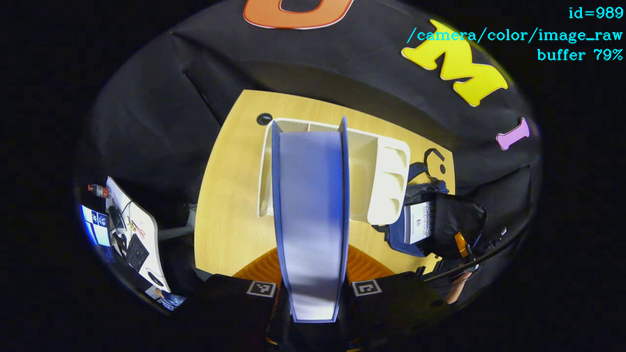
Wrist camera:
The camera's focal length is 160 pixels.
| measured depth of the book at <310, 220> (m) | 0.094 |
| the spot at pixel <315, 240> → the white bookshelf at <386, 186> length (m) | 0.302 |
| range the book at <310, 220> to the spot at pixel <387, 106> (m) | 0.582 |
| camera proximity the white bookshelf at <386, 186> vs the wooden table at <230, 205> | white bookshelf |
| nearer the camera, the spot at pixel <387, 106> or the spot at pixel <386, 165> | spot at pixel <386, 165> |
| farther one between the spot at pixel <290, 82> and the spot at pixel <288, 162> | spot at pixel <290, 82> |
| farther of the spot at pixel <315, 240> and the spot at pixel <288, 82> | spot at pixel <288, 82> |
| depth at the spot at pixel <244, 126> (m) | 0.457 |
